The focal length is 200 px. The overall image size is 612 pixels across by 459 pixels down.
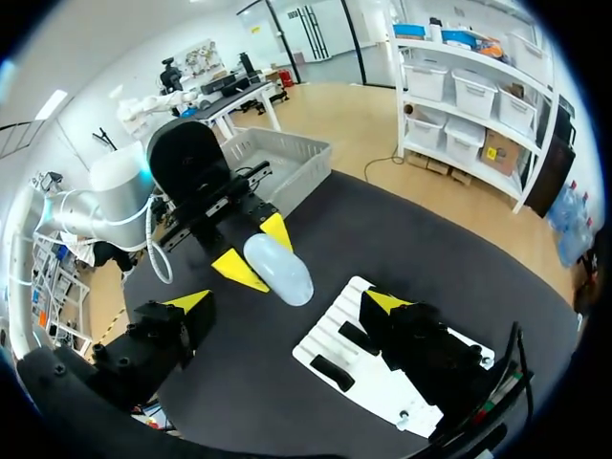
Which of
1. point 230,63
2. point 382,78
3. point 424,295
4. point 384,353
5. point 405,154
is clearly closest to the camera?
point 384,353

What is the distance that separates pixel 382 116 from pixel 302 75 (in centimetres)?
252.7

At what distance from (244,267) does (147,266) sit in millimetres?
513

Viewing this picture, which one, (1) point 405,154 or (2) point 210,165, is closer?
(2) point 210,165

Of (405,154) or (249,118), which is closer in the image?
(405,154)

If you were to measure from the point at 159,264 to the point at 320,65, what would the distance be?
162.50 inches

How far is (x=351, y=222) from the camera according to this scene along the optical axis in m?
0.371

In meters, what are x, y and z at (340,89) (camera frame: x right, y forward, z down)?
(0.791, 2.814, -2.267)

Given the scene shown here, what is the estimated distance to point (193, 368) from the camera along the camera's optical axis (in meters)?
0.270

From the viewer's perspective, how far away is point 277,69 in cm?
344.3

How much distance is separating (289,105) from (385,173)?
7.410 feet

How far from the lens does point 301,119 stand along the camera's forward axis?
2.432 meters

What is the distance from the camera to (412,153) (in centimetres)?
142.7

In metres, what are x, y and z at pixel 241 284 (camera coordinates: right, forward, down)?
(-0.098, 0.357, 0.114)

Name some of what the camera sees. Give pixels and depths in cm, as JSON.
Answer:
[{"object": "case", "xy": [278, 269], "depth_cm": 11.7}, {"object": "white board", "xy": [326, 340], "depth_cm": 25.2}]

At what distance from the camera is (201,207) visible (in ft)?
0.574

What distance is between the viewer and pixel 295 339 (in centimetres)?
27.1

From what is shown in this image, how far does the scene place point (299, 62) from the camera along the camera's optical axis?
10.444 ft
